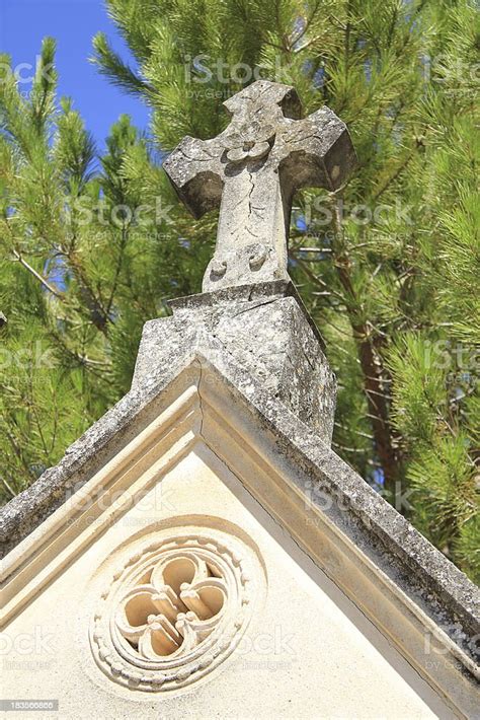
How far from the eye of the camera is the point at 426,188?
509 cm

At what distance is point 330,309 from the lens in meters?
5.82

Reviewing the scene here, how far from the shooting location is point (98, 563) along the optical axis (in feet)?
8.33

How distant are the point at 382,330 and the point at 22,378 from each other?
186 cm

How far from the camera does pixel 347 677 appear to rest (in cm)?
217

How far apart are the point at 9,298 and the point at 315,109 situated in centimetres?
194

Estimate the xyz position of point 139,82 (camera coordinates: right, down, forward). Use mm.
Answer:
(-621, -1706, 6473)

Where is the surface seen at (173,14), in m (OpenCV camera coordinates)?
(-0.38, -2.00, 6.09)

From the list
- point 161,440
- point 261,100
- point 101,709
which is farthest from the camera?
point 261,100

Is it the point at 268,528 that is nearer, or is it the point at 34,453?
the point at 268,528

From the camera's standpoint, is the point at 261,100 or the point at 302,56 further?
the point at 302,56

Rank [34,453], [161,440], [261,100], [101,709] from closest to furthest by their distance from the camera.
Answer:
1. [101,709]
2. [161,440]
3. [261,100]
4. [34,453]

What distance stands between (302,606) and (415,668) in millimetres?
285

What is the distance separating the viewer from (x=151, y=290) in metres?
5.80

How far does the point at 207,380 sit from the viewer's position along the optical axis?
2684 mm

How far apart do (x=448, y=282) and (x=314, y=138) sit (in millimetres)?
1271

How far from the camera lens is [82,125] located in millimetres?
6504

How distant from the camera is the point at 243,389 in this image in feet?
8.51

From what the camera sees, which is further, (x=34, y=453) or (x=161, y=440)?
(x=34, y=453)

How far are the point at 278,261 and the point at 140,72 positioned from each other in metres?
3.53

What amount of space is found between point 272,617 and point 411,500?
2.66 m

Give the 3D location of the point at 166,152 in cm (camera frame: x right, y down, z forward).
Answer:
(-41, -115, 584)

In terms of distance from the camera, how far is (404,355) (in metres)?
4.61
